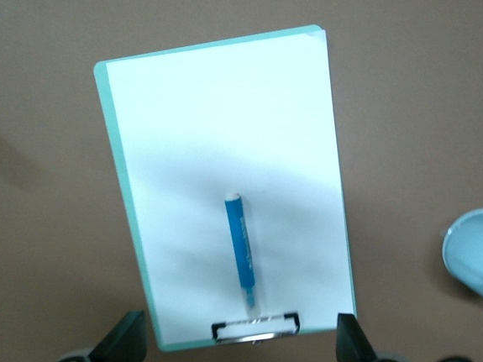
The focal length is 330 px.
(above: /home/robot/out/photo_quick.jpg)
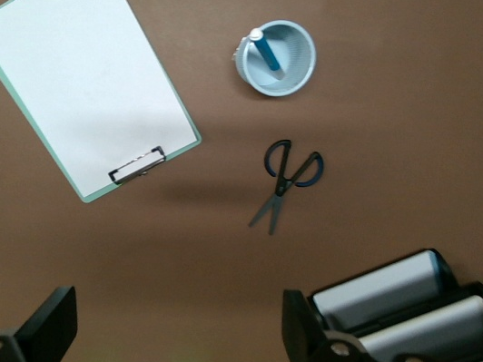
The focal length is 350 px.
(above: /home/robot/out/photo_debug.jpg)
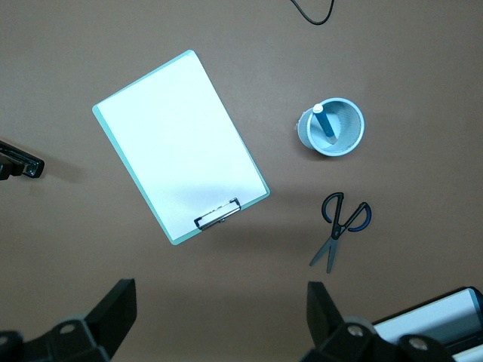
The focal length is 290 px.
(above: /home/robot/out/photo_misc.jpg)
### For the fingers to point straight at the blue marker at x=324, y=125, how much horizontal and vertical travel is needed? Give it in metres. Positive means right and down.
[0.148, -0.116]

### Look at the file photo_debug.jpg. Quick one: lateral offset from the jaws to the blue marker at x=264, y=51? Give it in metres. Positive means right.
0.088

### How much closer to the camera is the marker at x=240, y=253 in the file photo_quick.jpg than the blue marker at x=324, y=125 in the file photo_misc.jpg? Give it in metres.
0.149

